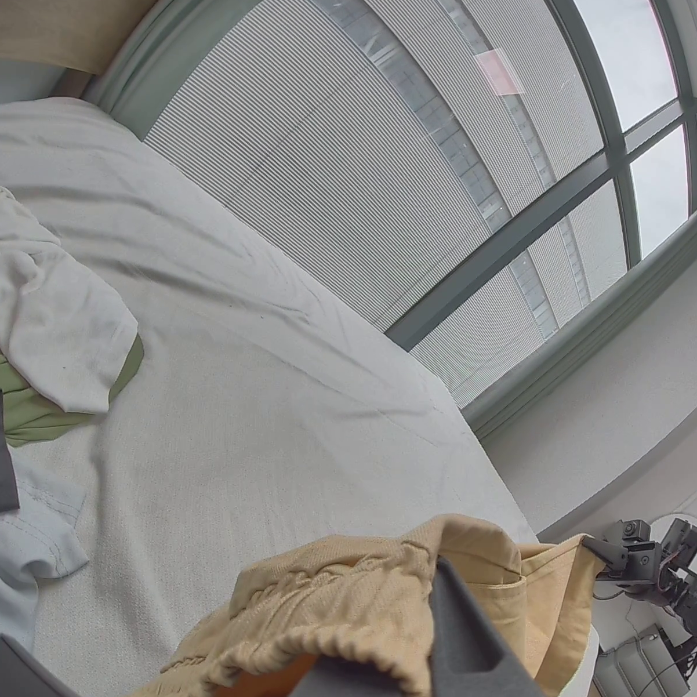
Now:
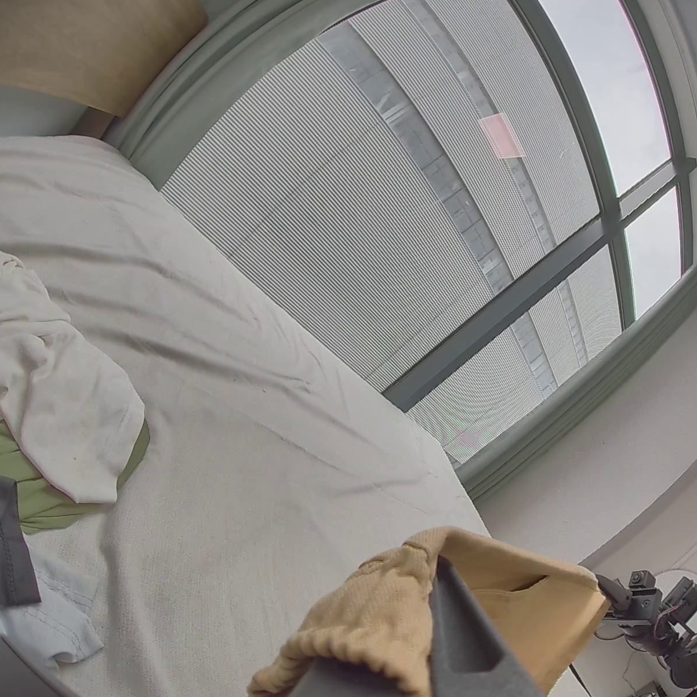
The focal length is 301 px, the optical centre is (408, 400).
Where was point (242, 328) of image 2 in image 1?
[236, 262]
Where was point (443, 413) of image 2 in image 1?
[444, 356]
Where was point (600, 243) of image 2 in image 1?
[604, 177]
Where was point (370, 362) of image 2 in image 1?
[369, 305]
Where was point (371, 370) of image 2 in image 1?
[371, 313]
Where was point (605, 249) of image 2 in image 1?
[610, 183]
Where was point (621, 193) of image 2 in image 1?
[626, 128]
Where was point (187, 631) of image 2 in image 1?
[183, 542]
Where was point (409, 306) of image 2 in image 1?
[407, 244]
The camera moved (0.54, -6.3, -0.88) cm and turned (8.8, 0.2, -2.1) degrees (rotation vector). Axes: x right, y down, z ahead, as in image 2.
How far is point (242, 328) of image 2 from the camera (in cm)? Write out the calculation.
In image 1: (236, 262)
Lens distortion: too large to triangulate
Depth by eye ≈ 62.4 cm
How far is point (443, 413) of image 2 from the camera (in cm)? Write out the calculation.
In image 1: (444, 356)
Lens distortion: small
Without the rotation = (444, 356) rotated by (-8.8, -0.2, 2.1) degrees = (443, 404)
Disparity in y = 404 − 413 = -9 px, too small to triangulate
Depth by eye ≈ 166.8 cm
